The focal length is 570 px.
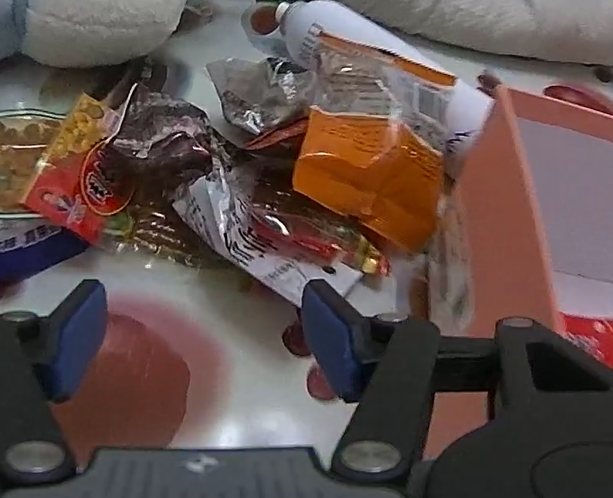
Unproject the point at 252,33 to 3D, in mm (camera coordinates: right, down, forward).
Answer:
(-43, -182, 461)

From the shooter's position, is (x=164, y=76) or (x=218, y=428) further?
(x=164, y=76)

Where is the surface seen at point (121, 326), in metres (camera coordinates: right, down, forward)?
(-0.090, 0.040, 0.272)

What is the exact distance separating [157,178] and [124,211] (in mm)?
26

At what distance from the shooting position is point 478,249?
256mm

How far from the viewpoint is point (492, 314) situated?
0.225m

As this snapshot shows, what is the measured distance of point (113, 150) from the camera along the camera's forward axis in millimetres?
301

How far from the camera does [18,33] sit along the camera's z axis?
0.338 metres

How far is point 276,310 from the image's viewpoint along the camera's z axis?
298 mm

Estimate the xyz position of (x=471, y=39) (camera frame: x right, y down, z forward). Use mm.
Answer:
(156, -183, 485)

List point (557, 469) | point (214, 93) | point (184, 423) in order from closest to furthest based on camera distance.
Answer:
point (557, 469)
point (184, 423)
point (214, 93)

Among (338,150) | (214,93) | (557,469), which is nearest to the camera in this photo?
(557,469)

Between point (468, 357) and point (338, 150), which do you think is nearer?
point (468, 357)

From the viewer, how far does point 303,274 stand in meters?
0.294

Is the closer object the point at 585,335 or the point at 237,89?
the point at 585,335

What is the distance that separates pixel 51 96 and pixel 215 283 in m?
0.193

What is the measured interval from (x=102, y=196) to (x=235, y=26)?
9.56 inches

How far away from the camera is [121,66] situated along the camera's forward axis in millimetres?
402

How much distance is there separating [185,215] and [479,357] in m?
0.225

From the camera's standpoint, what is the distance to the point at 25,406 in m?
0.066

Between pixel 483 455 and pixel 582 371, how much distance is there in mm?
29

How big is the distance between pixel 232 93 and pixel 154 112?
56 mm

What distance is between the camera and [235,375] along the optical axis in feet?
0.885
